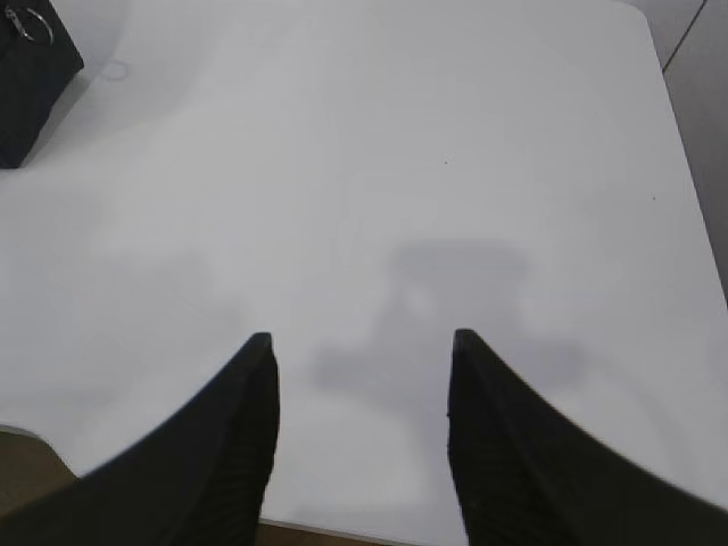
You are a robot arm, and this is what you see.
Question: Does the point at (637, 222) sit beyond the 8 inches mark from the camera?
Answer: Yes.

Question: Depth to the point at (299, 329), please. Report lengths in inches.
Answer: The depth is 15.2 inches.

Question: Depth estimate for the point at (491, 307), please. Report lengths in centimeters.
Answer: Depth: 40.8 centimeters.

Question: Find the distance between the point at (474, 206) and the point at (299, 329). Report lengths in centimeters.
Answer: Around 18.2 centimeters, point to point.

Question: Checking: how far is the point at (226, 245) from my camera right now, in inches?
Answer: It's roughly 16.6 inches from the lens.

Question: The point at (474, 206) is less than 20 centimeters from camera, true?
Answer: No.

